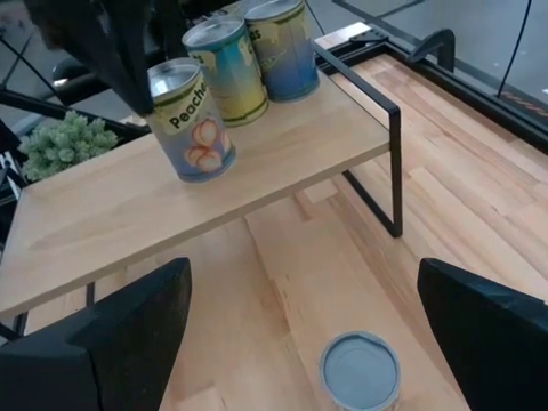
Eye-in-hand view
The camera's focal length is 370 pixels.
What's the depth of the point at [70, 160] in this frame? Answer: ~57.9 centimeters.
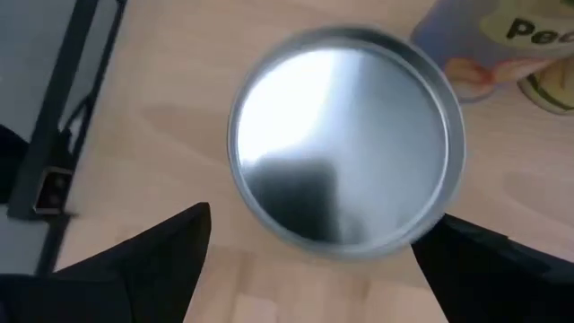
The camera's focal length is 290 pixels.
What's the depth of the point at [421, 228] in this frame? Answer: ~8.3 centimeters.
